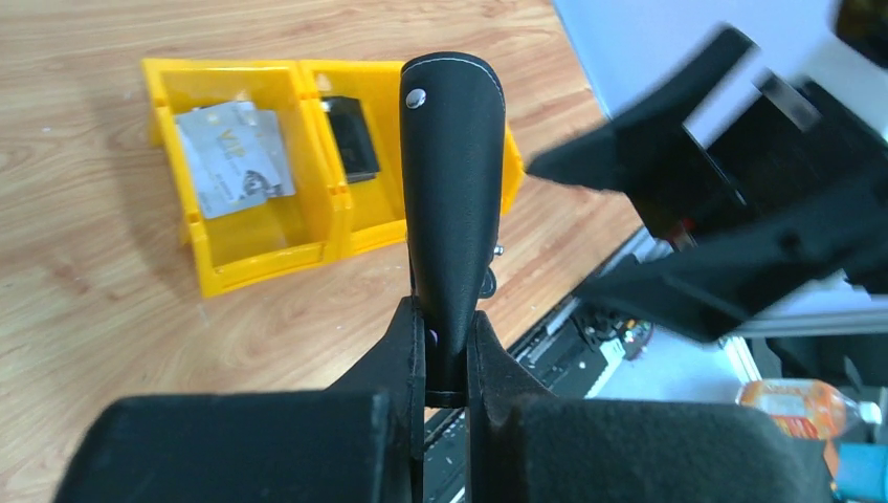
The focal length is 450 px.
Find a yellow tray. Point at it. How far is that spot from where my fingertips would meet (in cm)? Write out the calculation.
Where the fingertips would meet: at (449, 312), depth: about 14.9 cm
Yellow tray: at (312, 227), depth: about 43.5 cm
Forward = object depth - fingertip depth = 43.5 - 14.9 = 28.6 cm
Right of the fingertips: about -13.4 cm
Down from the fingertips: about -4.6 cm
Straight-line distance = sqrt(forward^2 + right^2 + down^2) = sqrt(28.6^2 + (-13.4)^2 + (-4.6)^2) = 31.9 cm
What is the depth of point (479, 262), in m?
0.122
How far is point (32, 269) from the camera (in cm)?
32.9
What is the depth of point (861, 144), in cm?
17.5
